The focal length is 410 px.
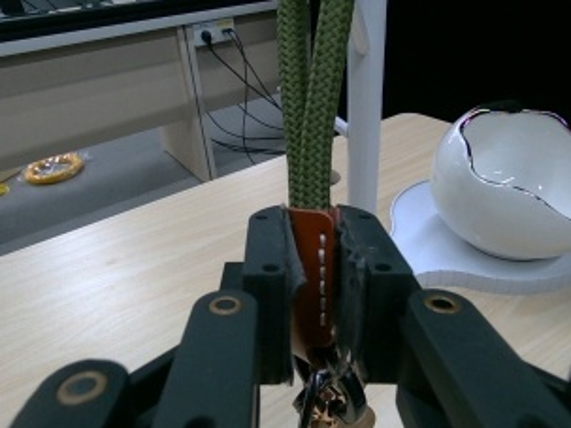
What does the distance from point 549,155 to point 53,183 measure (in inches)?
86.11

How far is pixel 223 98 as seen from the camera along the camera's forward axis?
1737 mm

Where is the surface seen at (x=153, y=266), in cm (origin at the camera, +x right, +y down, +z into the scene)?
(-12.3, 4.9, 37.9)

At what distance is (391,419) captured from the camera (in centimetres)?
24.5

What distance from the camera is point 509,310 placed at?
1.024 feet

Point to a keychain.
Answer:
(311, 98)

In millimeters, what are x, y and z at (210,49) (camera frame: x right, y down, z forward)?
(-297, -647, 1601)

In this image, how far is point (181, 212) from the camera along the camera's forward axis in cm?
45.9

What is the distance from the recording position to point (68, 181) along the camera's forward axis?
6.697ft

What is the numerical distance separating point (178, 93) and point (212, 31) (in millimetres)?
273

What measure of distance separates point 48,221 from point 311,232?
77.23 inches

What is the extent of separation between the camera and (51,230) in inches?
66.24

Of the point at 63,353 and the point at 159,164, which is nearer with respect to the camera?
the point at 63,353

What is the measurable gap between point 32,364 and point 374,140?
28.8 centimetres

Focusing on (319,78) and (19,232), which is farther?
(19,232)

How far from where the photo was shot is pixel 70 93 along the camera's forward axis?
1.404 meters

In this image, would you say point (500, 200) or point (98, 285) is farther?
point (98, 285)

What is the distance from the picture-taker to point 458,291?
1.074 feet
